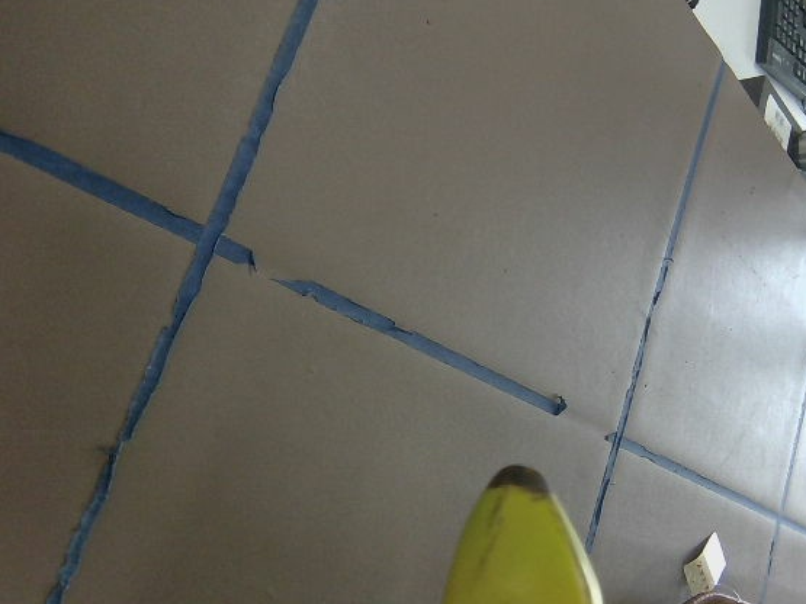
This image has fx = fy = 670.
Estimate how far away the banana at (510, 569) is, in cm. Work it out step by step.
True size ~ 4.1 cm
Endpoints: (452, 569), (591, 569)
Size in pixels = 591 - 452 = 139 px
Depth = focal length * true size / size in pixels = 670 * 4.1 / 139 = 19.8 cm
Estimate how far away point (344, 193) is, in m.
0.386
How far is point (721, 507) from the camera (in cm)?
74.1
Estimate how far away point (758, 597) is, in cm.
83.1
